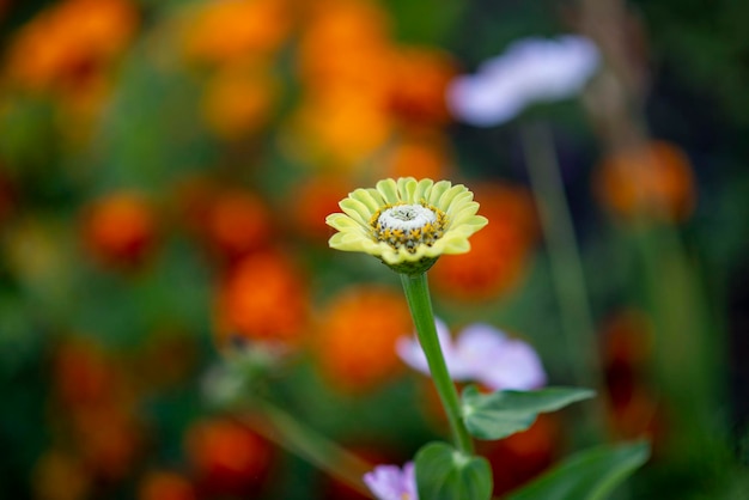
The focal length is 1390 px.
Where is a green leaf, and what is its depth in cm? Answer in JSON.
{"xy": [512, 409], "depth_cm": 37.1}
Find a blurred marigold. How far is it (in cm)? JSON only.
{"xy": [492, 248], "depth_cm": 63.2}
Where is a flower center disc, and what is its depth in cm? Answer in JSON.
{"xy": [409, 226], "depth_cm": 33.9}
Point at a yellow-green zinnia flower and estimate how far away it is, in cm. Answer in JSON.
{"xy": [407, 221], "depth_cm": 34.1}
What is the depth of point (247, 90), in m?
0.753
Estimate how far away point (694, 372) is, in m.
0.612
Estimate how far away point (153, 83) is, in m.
0.786
